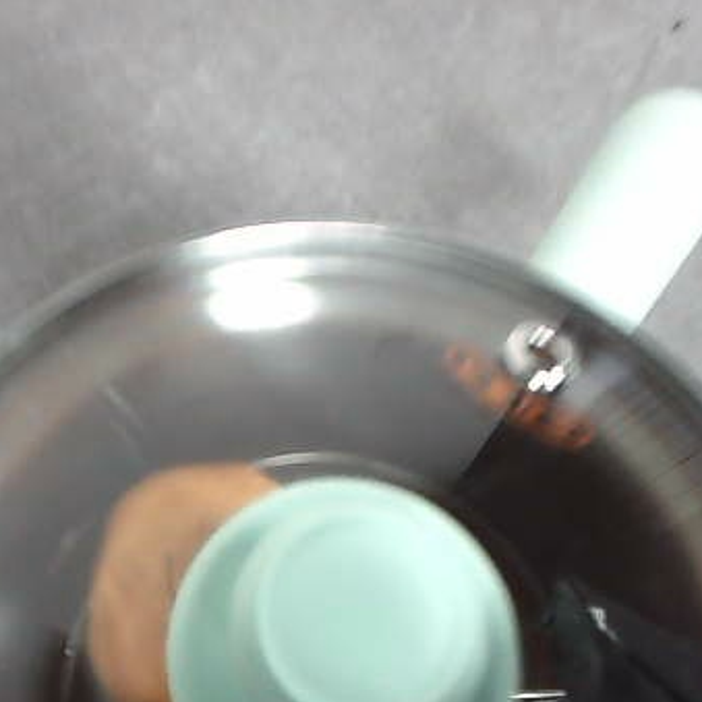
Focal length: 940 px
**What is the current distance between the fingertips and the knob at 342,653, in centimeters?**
1.3 cm

